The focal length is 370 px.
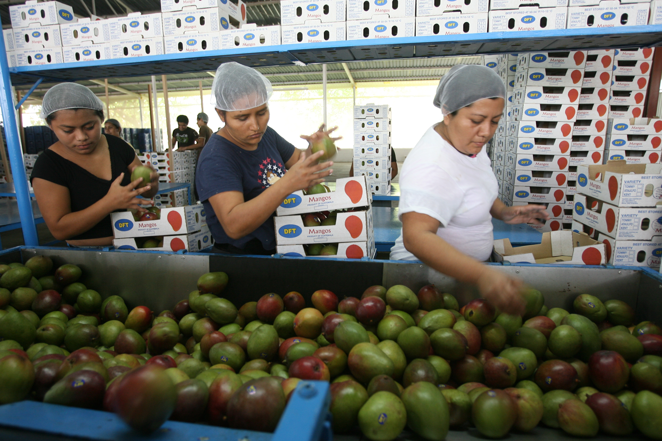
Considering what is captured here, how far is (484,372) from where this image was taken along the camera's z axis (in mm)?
1217

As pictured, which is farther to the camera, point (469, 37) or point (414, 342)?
point (469, 37)

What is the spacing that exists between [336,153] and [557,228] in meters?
3.90

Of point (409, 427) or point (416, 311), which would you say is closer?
point (409, 427)

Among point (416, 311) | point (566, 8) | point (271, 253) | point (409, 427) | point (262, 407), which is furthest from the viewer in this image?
point (566, 8)

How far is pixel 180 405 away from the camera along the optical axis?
907 millimetres

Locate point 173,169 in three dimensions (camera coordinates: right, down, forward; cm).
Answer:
(-354, -115, 834)

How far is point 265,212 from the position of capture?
66.6 inches

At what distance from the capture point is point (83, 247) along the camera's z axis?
7.03 ft

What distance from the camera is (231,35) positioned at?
11.2 ft

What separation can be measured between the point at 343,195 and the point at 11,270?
5.45 feet

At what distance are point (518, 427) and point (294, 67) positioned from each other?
56.3 ft

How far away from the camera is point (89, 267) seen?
2.01 m

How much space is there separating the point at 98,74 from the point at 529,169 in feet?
16.9

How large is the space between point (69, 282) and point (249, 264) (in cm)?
98

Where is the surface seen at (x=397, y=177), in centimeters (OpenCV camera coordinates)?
(224, -143, 1250)

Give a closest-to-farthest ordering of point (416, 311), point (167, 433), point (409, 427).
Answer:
1. point (167, 433)
2. point (409, 427)
3. point (416, 311)

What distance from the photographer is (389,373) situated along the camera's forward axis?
112 centimetres

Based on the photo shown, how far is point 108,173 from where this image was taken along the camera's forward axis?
2.31 meters

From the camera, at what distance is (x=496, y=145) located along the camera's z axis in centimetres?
595

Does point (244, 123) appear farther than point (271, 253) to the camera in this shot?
No

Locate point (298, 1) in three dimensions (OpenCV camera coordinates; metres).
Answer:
(-0.29, -1.95, 3.31)
